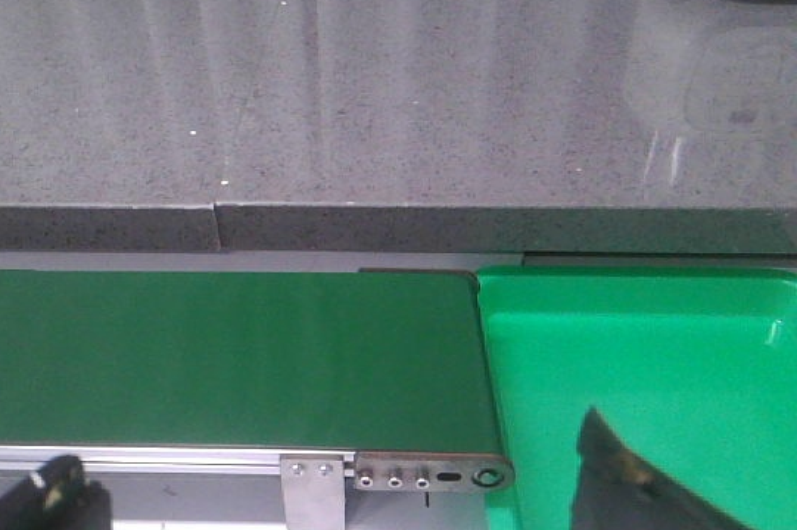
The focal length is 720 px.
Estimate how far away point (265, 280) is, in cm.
48.1
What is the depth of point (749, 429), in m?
0.465
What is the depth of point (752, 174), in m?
0.521
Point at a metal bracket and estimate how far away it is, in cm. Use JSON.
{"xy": [311, 477], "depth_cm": 38.5}
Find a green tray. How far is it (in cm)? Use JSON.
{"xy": [684, 355], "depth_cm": 51.7}
